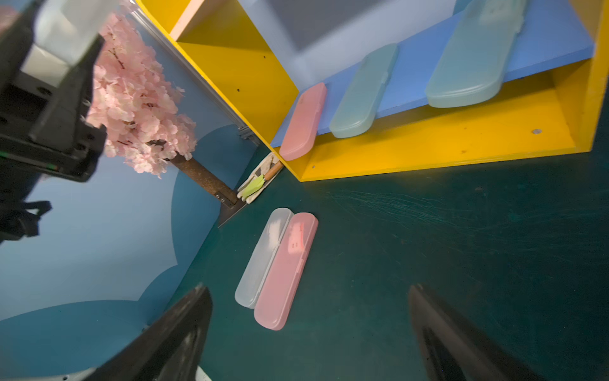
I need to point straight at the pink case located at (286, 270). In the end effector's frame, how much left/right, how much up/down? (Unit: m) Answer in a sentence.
Go 0.045m to the left and 0.263m down.
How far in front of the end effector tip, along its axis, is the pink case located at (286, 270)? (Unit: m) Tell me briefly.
0.251m forward.
